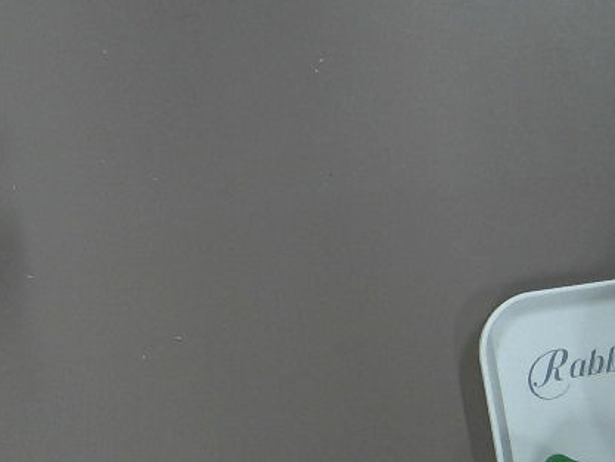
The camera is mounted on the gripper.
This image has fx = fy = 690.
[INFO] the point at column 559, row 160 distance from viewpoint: 42 cm
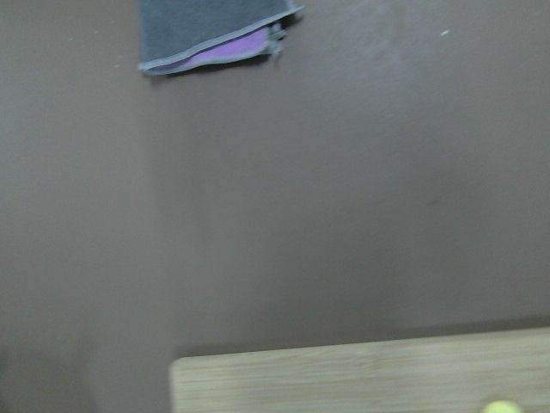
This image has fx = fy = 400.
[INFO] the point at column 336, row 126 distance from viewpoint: 30 cm
